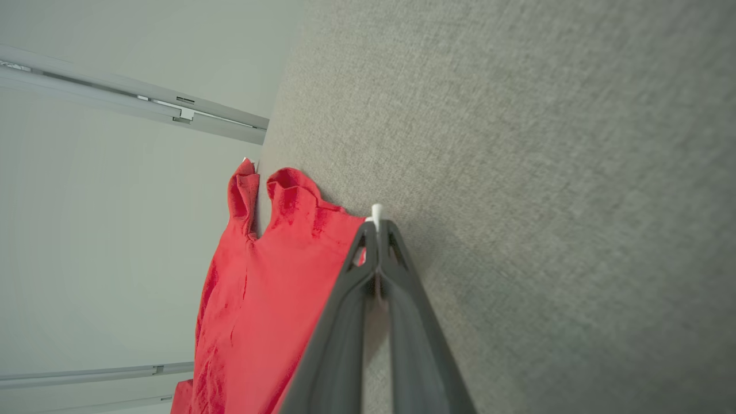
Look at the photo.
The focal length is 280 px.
> distance from the spot at pixel (90, 210) to the spot at pixel (130, 88)?
Options: 23.5 in | 12.2 in | 45.4 in | 6.3 in
12.2 in
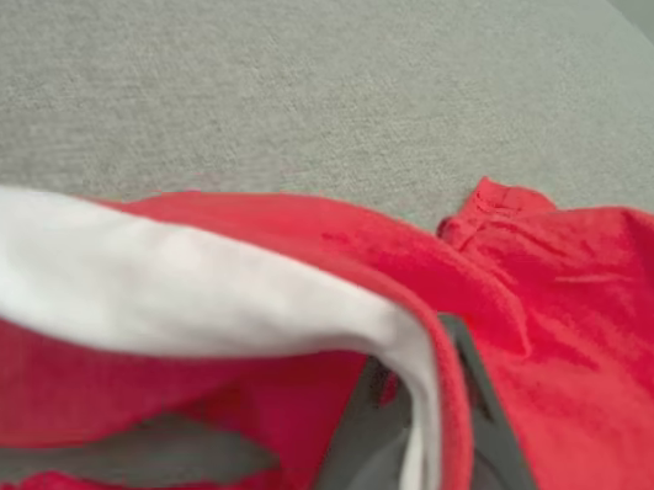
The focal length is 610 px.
> distance from the spot at pixel (584, 110) to the spot at pixel (564, 382)?
Options: 32.3 in | 9.8 in | 17.8 in
9.8 in
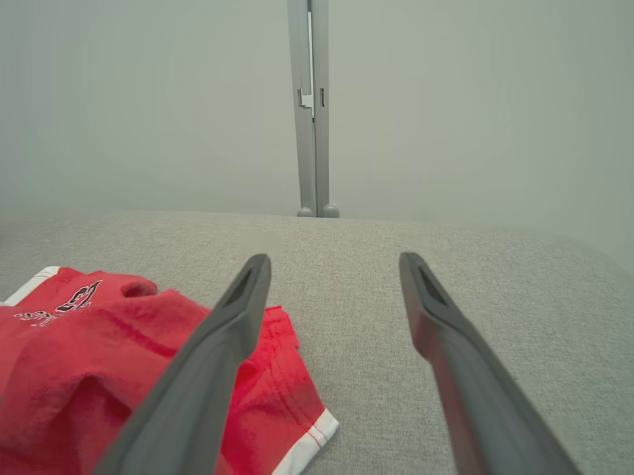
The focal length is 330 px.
> distance from the spot at pixel (14, 454) to the spot at pixel (222, 57)?
Options: 16.0 in | 26.8 in
26.8 in
